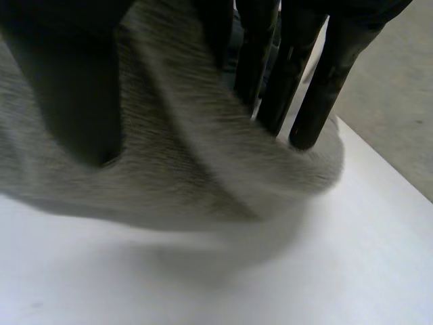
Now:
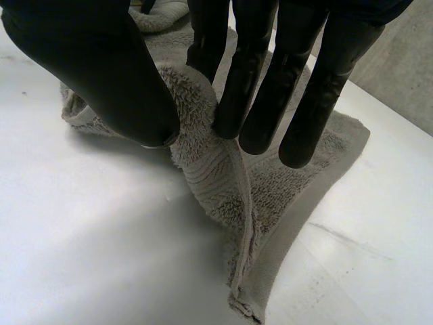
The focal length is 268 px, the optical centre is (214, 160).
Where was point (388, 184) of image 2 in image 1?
out of view
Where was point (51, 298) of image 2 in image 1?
out of view
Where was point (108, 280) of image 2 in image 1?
out of view
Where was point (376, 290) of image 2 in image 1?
out of view
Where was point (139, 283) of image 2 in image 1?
out of view
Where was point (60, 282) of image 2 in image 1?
out of view
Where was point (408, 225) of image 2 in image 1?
out of view
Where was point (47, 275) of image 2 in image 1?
out of view
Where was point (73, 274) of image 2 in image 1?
out of view
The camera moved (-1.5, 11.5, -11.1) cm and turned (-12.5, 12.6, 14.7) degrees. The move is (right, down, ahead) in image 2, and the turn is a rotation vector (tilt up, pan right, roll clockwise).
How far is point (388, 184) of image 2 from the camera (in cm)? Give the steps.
Match in image 1: out of view, so can't triangulate
Depth by eye ≈ 31.7 cm
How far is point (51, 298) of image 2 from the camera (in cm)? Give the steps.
Match in image 1: out of view, so can't triangulate
Depth by eye ≈ 12.7 cm
